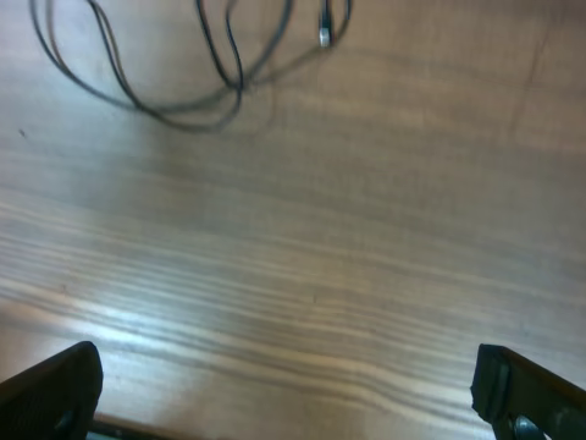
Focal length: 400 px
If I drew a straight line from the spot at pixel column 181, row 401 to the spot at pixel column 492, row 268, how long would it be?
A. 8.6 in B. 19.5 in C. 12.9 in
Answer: C
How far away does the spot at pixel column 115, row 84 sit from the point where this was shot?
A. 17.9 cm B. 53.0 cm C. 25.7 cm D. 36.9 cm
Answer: D
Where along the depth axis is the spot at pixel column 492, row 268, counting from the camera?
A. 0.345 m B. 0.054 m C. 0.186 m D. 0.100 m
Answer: A
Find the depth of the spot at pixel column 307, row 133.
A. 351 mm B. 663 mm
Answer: A
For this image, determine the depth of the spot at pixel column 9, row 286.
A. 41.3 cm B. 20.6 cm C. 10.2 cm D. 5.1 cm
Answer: A
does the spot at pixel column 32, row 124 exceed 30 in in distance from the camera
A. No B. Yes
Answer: A
